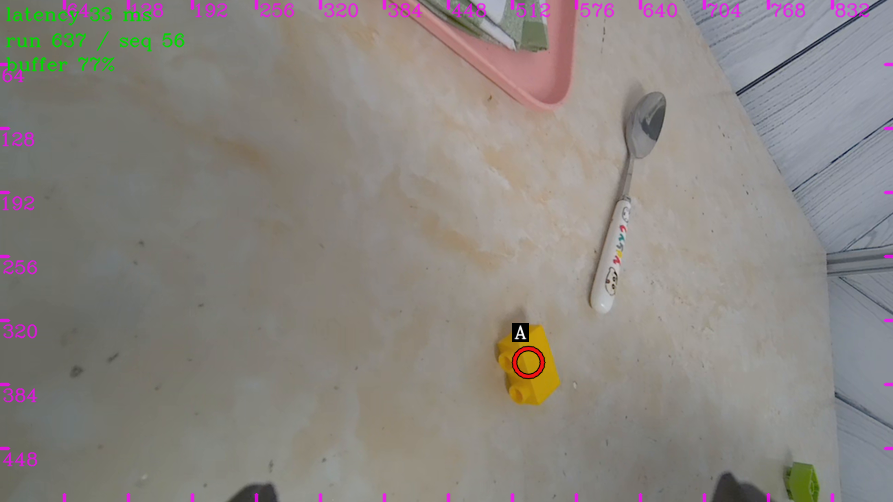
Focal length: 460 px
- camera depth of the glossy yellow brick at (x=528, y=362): 0.222 meters
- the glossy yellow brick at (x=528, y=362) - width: 0.026 meters
